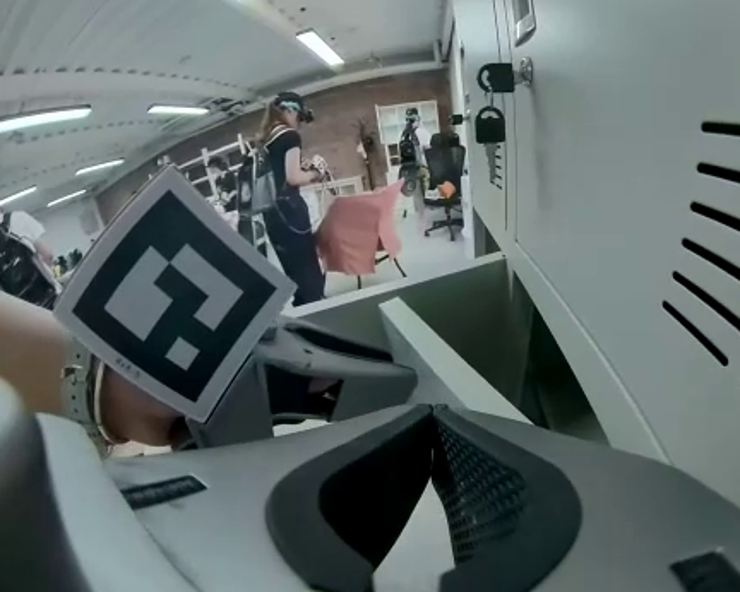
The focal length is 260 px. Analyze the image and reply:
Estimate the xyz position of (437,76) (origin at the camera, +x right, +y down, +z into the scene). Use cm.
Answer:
(93.4, -363.1, 330.8)

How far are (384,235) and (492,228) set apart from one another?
155.6 cm

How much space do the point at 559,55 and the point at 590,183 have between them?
0.07 metres

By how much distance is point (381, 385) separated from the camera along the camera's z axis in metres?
0.15

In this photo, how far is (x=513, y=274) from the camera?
0.23 meters

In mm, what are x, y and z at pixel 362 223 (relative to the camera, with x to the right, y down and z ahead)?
(-60, -473, 1667)

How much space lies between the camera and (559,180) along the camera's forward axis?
4.28 inches

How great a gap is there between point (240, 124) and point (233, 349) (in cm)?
604.3

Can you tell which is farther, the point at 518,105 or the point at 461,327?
the point at 461,327

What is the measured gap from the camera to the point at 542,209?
14.0 centimetres

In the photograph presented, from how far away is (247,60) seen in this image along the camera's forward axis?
9.130 ft

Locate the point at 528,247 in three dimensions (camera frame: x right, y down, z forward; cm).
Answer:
(12.5, -3.8, 17.7)

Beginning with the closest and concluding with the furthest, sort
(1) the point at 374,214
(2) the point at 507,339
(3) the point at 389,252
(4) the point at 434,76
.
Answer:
(2) the point at 507,339, (1) the point at 374,214, (3) the point at 389,252, (4) the point at 434,76

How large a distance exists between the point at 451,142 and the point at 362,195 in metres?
1.91

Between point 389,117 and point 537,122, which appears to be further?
point 389,117

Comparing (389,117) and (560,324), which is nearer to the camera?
(560,324)

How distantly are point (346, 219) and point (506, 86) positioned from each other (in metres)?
1.57

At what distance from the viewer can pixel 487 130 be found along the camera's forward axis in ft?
0.46

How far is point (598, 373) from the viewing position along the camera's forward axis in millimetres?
90

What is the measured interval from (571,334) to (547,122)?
12.7cm

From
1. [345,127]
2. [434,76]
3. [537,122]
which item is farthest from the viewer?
[345,127]

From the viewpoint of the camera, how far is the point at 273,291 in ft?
0.31

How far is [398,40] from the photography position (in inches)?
109.17
